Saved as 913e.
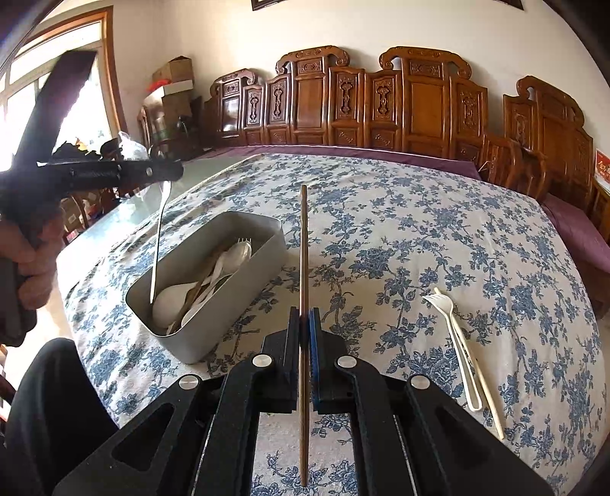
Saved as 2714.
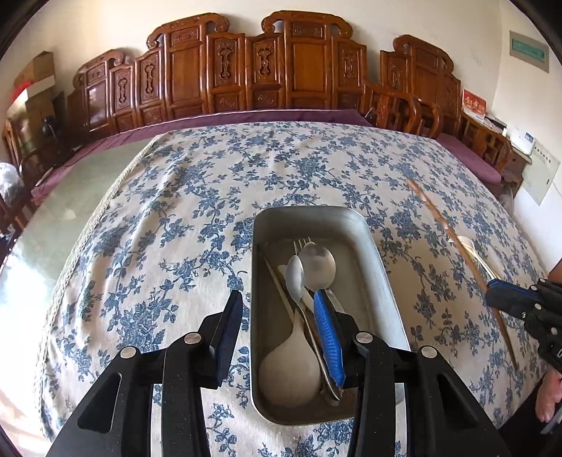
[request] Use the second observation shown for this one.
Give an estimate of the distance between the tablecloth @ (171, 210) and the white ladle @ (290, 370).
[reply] 29.2 cm
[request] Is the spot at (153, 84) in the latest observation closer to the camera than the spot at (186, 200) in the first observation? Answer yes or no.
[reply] no
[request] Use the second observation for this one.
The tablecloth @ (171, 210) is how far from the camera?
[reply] 32.7 cm
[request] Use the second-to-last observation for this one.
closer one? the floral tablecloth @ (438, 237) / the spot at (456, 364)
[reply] the spot at (456, 364)
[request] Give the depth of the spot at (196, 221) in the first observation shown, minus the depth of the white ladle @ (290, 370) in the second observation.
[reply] 29.8 cm
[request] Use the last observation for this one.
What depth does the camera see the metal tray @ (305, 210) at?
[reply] 25.1 cm
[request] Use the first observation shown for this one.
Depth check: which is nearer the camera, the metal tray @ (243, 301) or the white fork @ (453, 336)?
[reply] the white fork
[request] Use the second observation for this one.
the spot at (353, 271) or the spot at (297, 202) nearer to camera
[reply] the spot at (353, 271)
